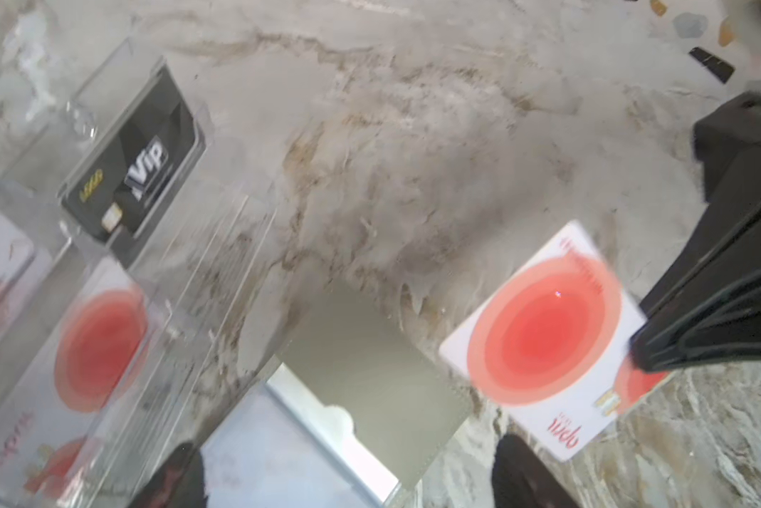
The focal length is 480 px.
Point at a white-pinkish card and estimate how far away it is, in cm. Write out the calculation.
Position in the image: (538, 348)
Edges: (502, 406), (625, 292)
Apparent size = √((625 - 502)² + (406 - 292)²) = 168 px
True size ≈ 5.3 cm
Distance = focal length × true size / apparent size = 480 × 5.3 / 168 = 15.1 cm
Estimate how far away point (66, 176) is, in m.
0.221
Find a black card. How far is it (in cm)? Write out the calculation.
Position in the image: (144, 158)
Edges: (87, 231), (185, 105)
Apparent size = √((185 - 87)² + (231 - 105)²) = 160 px
True size ≈ 8.7 cm
Distance = focal length × true size / apparent size = 480 × 8.7 / 160 = 26.1 cm
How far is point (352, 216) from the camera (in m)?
0.357
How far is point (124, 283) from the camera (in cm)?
23.7
